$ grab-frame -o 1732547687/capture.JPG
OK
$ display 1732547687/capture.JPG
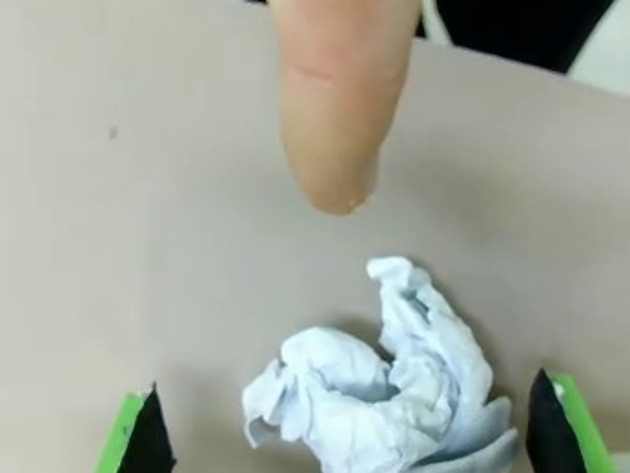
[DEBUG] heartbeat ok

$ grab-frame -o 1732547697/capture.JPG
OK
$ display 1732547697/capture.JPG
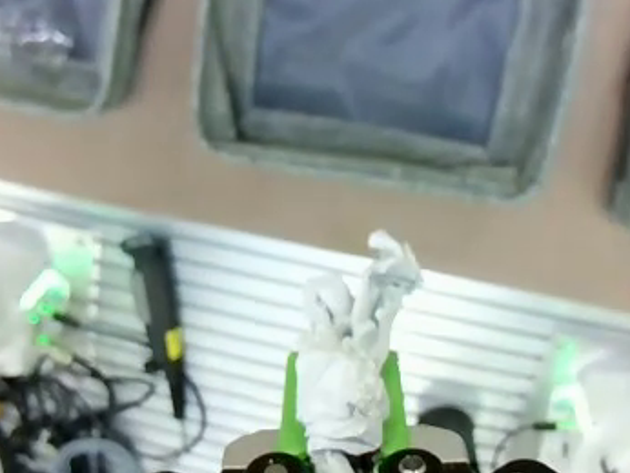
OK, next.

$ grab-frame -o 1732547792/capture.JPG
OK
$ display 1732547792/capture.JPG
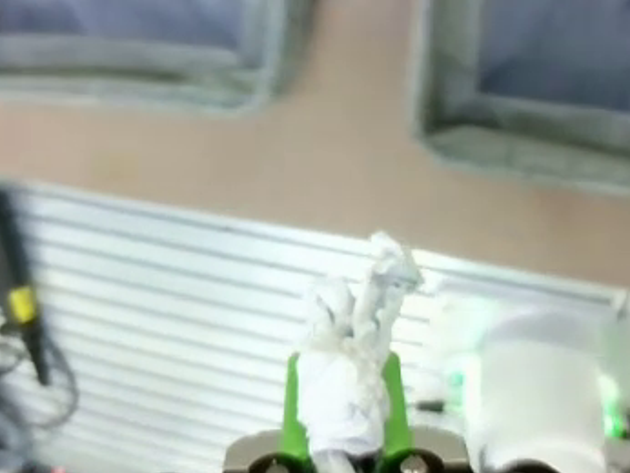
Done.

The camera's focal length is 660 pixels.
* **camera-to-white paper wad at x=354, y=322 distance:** 14 cm
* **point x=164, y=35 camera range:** 45 cm
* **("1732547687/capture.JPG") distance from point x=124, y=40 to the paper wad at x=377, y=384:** 12 cm
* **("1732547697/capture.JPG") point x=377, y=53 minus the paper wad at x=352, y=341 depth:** 41 cm
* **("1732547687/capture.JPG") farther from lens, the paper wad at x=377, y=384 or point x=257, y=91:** Point x=257, y=91
